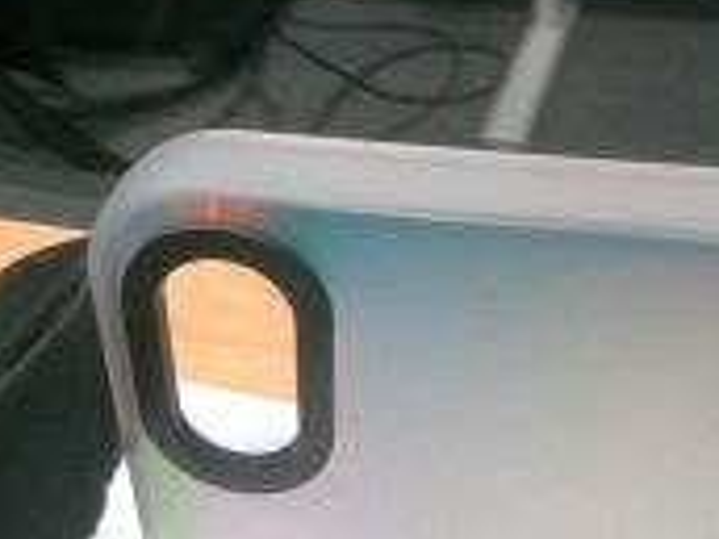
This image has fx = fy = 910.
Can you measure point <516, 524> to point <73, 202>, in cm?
152.8 cm
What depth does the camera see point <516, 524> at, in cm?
8.5 cm
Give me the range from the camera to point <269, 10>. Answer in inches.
70.7 in
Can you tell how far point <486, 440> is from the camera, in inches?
3.2 in
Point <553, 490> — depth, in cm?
8.3 cm
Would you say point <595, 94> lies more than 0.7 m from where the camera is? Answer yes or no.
Yes
